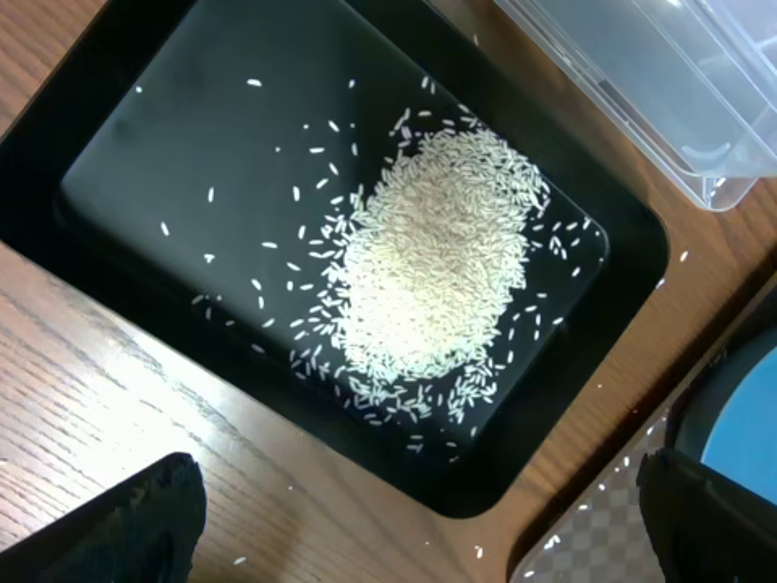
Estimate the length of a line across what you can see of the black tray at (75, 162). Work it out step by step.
Actual size ≈ 27.7 cm
Opposite edges: (81, 39), (600, 363)
Apparent size = √((600 - 81)² + (363 - 39)²) = 612 px
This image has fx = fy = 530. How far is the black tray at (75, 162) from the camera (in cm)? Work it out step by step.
Depth = focal length × actual size / apparent size = 530 × 27.7 / 612 = 24.0 cm
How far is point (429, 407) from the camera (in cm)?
29.3
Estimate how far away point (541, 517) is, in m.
0.323
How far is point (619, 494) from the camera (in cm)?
32.7
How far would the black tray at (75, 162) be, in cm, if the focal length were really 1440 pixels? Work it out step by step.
Depth = focal length × actual size / apparent size = 1440 × 27.7 / 612 = 65.2 cm
